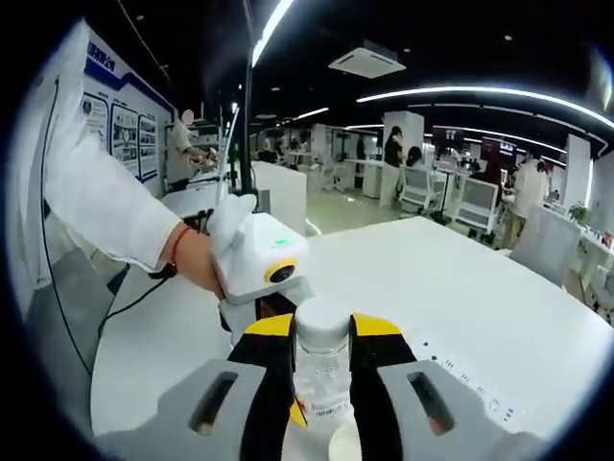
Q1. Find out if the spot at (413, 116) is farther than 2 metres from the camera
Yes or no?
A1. Yes

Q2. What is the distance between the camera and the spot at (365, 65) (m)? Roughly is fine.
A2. 2.4 metres

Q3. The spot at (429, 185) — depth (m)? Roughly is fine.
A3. 2.4 metres

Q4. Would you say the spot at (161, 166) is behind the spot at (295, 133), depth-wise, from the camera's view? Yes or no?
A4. No

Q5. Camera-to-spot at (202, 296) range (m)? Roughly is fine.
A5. 0.4 metres

